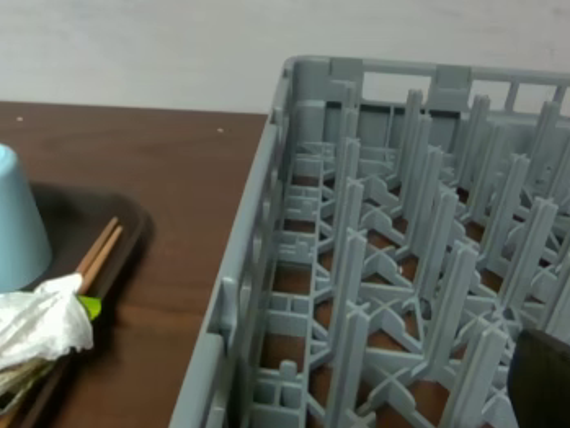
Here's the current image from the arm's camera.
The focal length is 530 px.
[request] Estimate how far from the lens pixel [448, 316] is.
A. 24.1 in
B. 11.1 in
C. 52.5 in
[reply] B
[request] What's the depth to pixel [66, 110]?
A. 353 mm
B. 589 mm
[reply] B
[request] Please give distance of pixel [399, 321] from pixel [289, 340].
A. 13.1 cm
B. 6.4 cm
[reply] B
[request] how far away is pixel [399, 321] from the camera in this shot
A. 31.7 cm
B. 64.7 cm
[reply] A
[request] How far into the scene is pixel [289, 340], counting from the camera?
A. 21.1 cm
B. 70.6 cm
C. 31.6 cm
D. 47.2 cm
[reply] C
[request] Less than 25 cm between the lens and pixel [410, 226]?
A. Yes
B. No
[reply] B
